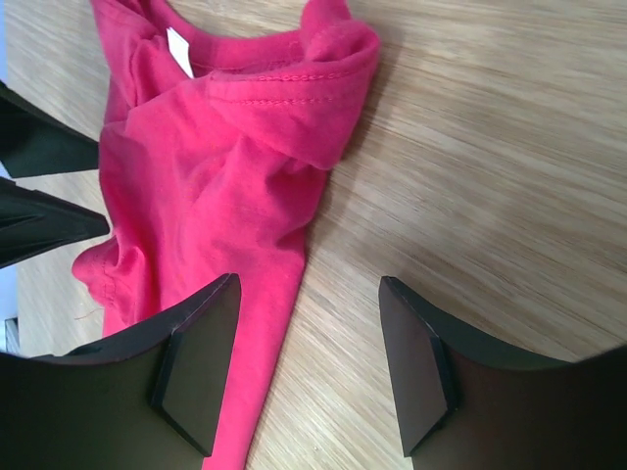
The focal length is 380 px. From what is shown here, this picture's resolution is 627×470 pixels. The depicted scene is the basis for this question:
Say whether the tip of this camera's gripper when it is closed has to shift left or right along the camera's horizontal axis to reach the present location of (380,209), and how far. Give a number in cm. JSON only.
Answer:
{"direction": "right", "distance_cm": 2.9}

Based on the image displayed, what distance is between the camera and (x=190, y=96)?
194 mm

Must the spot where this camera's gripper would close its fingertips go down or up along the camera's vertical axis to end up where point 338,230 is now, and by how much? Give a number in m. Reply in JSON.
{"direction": "up", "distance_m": 0.020}

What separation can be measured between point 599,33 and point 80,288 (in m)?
0.47

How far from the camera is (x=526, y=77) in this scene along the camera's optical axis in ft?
0.37

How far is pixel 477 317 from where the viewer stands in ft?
0.43

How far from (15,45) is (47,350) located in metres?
0.41

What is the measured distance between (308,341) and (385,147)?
10.0cm

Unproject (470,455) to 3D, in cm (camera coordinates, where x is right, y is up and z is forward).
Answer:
(2.8, -4.0, 6.9)

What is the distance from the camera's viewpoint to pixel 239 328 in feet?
0.66

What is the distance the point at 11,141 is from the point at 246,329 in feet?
0.72

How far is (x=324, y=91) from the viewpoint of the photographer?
12.9 centimetres

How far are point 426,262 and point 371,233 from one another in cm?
2.6

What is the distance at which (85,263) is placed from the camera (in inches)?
10.60

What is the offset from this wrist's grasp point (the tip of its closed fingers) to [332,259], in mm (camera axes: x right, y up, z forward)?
(11, 7, 21)

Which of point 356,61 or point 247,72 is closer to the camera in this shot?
point 356,61

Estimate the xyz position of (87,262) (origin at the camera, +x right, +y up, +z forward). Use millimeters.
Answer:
(-160, -20, 268)

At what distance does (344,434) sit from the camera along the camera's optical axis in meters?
0.18

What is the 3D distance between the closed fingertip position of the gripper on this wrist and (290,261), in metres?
0.03

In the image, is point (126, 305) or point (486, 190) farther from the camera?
point (126, 305)

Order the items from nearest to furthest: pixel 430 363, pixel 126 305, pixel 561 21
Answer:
pixel 430 363 < pixel 561 21 < pixel 126 305

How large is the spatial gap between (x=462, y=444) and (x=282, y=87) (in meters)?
0.11

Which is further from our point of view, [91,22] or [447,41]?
[91,22]

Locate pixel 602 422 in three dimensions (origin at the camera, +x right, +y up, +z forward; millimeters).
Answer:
(30, -19, 39)

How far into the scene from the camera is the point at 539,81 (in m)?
0.11

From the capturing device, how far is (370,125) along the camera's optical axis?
0.489 feet

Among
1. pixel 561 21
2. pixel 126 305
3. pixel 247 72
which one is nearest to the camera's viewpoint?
pixel 561 21
